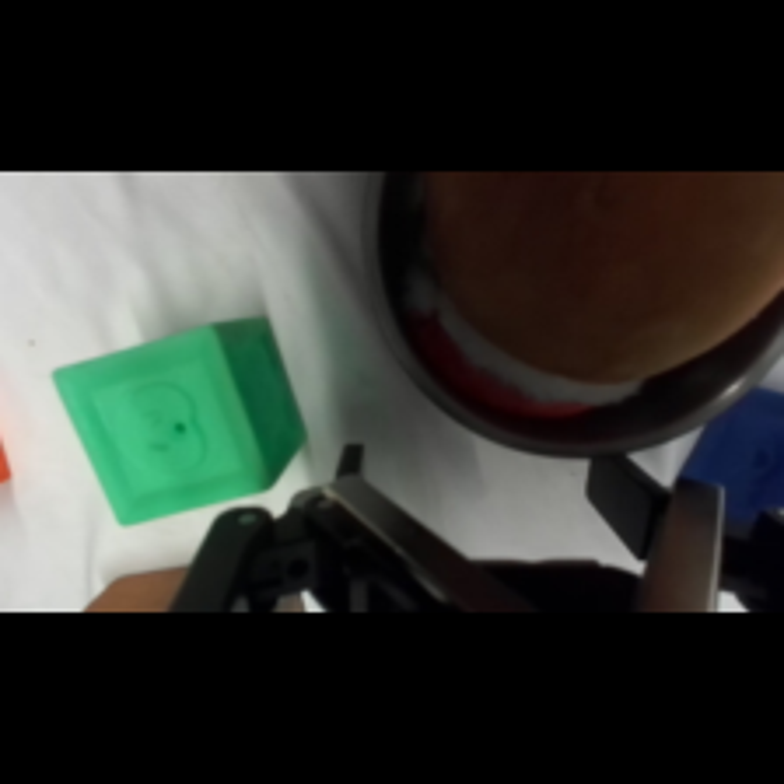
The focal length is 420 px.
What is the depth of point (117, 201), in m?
0.168
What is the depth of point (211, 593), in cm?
7.8
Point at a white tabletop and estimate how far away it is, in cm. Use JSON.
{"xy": [194, 246], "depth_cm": 17.1}
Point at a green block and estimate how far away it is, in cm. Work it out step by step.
Pixel: (176, 421)
Opposite edges: (160, 341), (207, 503)
Span in pixels = √((207 - 160)² + (503 - 341)²) = 169 px
True span ≈ 5.5 cm
Distance = focal length × true span / span in pixels = 420 × 5.5 / 169 = 13.7 cm
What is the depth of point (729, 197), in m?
0.081
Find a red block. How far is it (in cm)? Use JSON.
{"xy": [5, 460], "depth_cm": 19.2}
